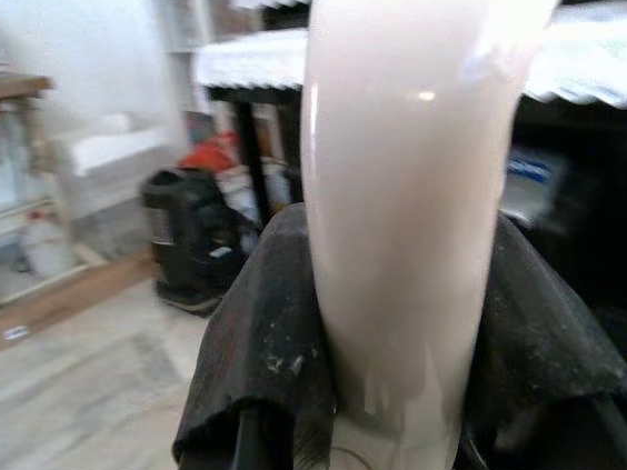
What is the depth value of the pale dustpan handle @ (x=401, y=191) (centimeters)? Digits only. 6.6
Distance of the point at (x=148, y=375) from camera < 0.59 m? No.
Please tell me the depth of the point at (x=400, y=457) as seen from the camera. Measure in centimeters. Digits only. 6.6
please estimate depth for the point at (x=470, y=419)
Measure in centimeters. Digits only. 6.4
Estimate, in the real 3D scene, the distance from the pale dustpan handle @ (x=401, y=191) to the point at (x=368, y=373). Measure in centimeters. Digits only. 2.6
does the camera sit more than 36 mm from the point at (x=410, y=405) Yes.
